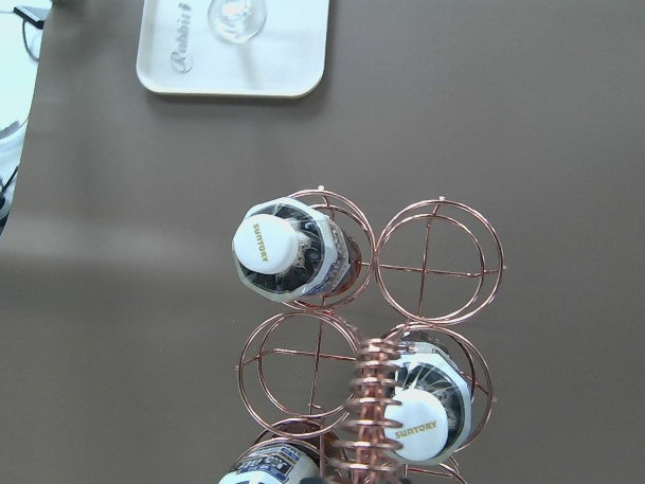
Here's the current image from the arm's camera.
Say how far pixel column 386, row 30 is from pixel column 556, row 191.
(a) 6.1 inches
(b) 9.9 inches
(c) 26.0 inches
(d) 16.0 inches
(b) 9.9 inches
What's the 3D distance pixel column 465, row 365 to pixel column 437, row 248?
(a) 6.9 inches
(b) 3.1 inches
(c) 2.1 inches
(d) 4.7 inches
(d) 4.7 inches
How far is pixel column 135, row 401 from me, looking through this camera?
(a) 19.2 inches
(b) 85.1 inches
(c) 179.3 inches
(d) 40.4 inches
(a) 19.2 inches
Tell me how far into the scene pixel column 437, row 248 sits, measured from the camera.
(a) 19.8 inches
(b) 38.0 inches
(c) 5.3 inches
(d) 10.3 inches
(a) 19.8 inches
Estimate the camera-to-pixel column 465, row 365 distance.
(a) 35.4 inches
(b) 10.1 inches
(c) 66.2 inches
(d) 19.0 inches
(d) 19.0 inches
